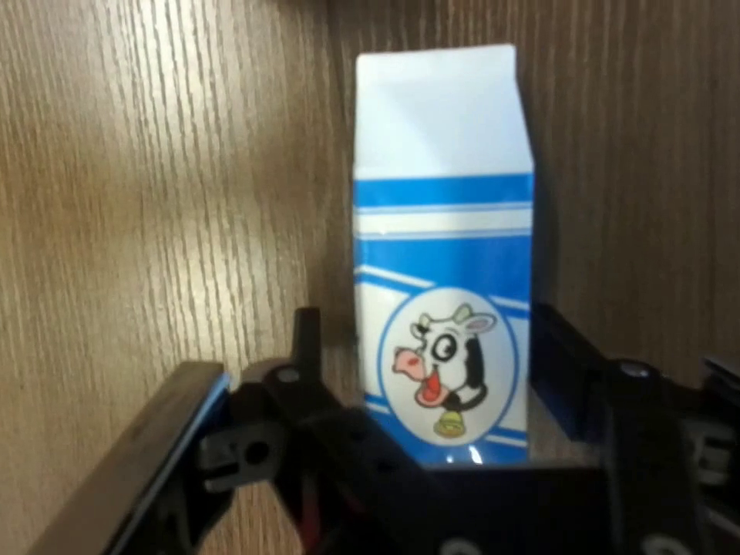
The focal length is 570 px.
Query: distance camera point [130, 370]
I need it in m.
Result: 0.188 m.
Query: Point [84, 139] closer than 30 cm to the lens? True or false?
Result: True.
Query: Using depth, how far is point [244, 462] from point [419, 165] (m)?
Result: 0.078 m.
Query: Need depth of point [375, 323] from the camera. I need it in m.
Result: 0.140 m.
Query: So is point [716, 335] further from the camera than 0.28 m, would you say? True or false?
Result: False.
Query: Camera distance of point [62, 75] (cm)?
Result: 16.9 cm.
